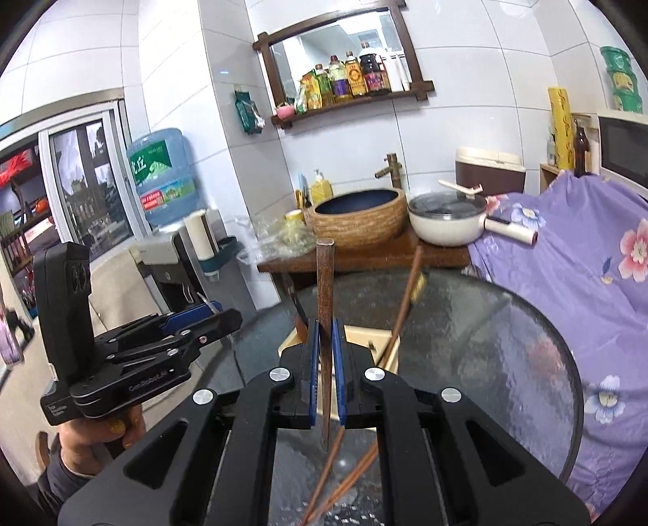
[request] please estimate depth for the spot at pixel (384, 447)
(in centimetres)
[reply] approximately 5.0 cm
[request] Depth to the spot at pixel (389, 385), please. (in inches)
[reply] approximately 2.8 in
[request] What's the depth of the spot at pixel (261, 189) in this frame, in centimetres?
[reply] approximately 103.0 cm
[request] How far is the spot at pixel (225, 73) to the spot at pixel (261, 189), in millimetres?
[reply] approximately 562 mm
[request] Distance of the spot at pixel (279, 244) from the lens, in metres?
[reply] approximately 0.989 m
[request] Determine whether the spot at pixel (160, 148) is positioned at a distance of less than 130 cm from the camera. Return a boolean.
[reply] true
